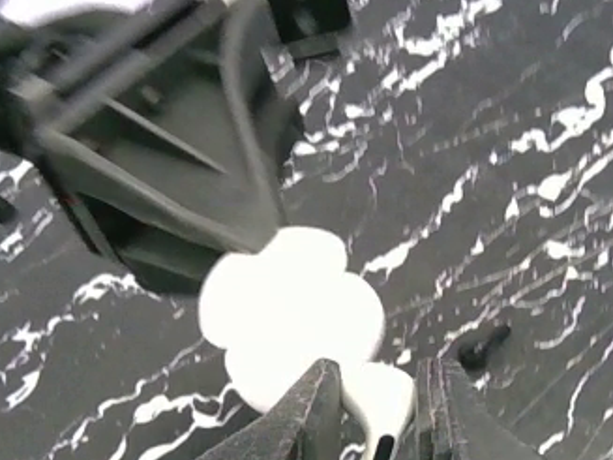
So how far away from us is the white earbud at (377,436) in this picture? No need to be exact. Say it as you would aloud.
five inches
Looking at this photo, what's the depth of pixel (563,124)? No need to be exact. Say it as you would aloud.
nineteen inches
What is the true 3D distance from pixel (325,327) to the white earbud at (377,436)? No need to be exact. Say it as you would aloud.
three inches
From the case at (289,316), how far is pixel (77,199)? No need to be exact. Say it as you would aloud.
four inches
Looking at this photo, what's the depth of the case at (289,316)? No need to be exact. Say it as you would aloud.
eight inches
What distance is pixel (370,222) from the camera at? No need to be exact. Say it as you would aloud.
eighteen inches
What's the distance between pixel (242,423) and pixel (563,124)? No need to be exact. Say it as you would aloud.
eleven inches
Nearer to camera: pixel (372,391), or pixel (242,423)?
pixel (372,391)
